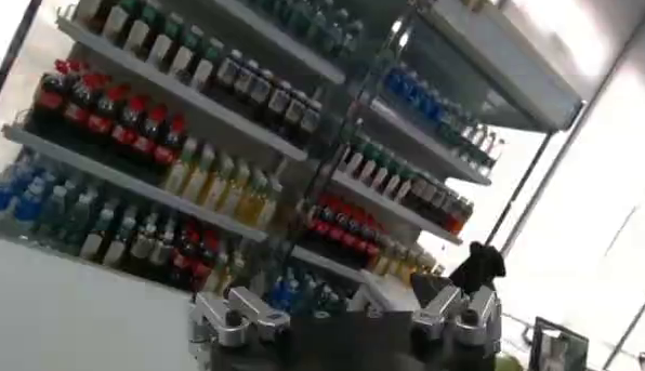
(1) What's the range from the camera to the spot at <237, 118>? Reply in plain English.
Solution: The distance between the lens and the spot at <237, 118> is 1.280 meters.
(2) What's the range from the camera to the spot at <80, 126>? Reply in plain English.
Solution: The distance between the lens and the spot at <80, 126> is 1.109 meters.
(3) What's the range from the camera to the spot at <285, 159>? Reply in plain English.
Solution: The distance between the lens and the spot at <285, 159> is 1.741 meters.
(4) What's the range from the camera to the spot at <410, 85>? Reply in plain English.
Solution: The distance between the lens and the spot at <410, 85> is 1.590 meters.
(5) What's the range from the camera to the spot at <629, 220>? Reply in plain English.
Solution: The distance between the lens and the spot at <629, 220> is 3.036 meters.
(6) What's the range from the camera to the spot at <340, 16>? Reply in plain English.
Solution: The distance between the lens and the spot at <340, 16> is 1.408 meters.
